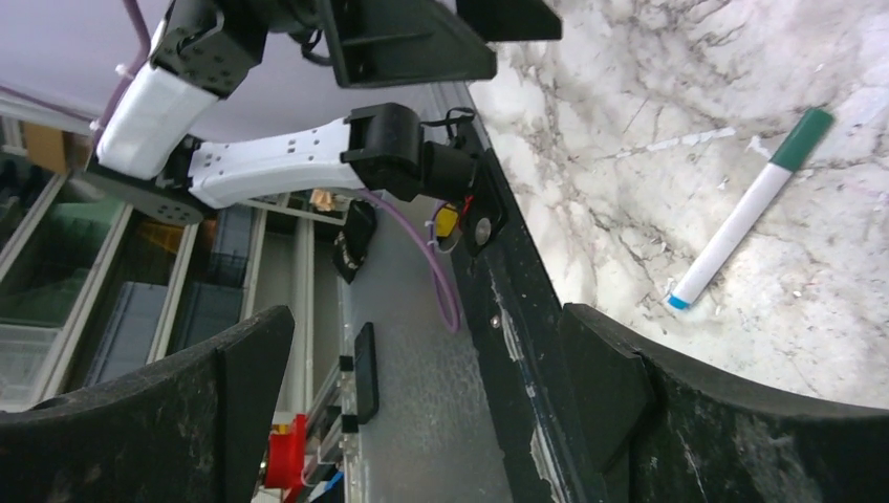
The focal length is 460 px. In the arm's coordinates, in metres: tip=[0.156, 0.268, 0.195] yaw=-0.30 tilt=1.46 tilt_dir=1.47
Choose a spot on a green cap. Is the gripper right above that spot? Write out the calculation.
Green cap: pixel (816, 121)
Where the gripper would land: (757, 365)
Gap right in the image ≈ 0.067 m
Gap up in the image ≈ 0.105 m
Image right, in the arm's axes = (cos(yaw), sin(yaw)) = (cos(-0.30), sin(-0.30)) = (0.955, -0.296)
Image up, in the arm's axes = (-sin(yaw), cos(yaw)) = (0.296, 0.955)
Move = gap right × image right + gap up × image up = 0.067 × (0.955, -0.296) + 0.105 × (0.296, 0.955) = (0.095, 0.080) m
Goal = tip + move = (0.156, 0.268) + (0.095, 0.080) = (0.251, 0.348) m
Length of the move = √(0.095² + 0.080²) = 0.124 m
Lined up (within 0.02 m)? 0.124 ≥ 0.02, so no
